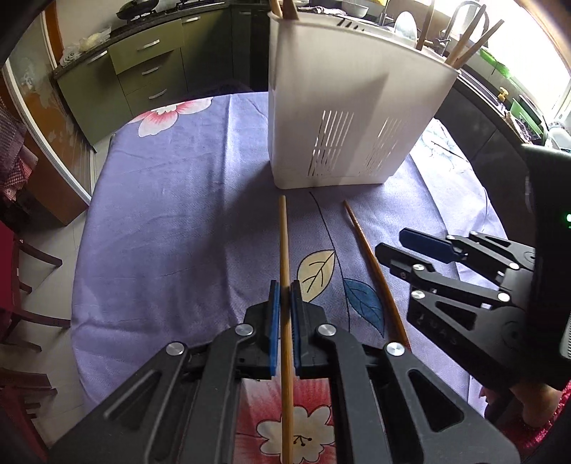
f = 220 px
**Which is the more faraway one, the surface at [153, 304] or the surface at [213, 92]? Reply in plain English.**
That's the surface at [213, 92].

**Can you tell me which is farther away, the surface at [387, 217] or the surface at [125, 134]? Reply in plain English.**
The surface at [125, 134] is deeper.

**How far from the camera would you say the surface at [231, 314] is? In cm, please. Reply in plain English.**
About 16.2 centimeters from the camera.

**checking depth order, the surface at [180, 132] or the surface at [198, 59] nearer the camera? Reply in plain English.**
The nearer one is the surface at [180, 132].

